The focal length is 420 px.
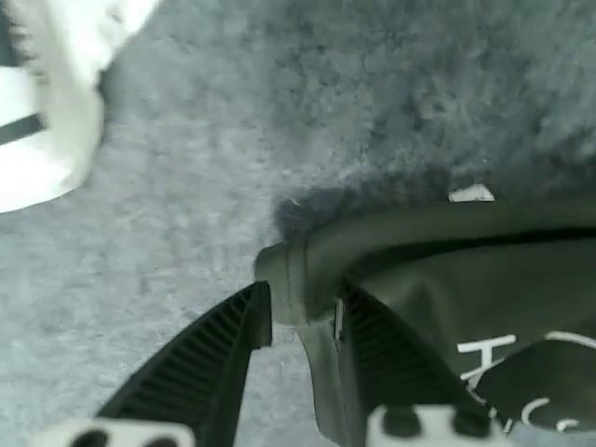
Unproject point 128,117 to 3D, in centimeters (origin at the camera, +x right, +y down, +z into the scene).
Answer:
(-5.9, -3.8, 14.9)

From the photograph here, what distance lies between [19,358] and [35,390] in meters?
0.022

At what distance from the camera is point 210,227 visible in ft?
0.563

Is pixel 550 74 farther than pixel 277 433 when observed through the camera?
No

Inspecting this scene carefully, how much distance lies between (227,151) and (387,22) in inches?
2.78

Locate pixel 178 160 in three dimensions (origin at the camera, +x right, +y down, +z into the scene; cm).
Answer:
(-4.4, -2.4, 15.7)

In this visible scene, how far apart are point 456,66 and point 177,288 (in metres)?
0.142

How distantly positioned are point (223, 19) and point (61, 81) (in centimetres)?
5.3

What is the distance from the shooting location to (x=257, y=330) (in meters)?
0.122

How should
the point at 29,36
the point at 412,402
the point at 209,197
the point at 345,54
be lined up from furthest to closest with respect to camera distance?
1. the point at 209,197
2. the point at 345,54
3. the point at 29,36
4. the point at 412,402

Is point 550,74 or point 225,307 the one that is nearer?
point 225,307

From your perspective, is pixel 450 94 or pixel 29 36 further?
pixel 450 94

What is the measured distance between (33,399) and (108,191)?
12.9 cm

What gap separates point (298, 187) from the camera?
165 millimetres

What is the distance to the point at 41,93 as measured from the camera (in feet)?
0.380

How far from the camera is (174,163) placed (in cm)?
15.8

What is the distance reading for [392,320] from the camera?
0.107 metres

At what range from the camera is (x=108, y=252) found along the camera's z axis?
174 mm

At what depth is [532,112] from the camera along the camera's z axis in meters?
0.157

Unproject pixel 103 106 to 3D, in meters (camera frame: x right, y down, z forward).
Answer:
(-0.066, -0.041, 0.145)

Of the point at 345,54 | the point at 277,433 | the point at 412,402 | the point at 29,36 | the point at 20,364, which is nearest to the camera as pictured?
the point at 412,402

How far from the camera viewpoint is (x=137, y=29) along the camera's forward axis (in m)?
0.134

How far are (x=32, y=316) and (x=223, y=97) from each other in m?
0.132
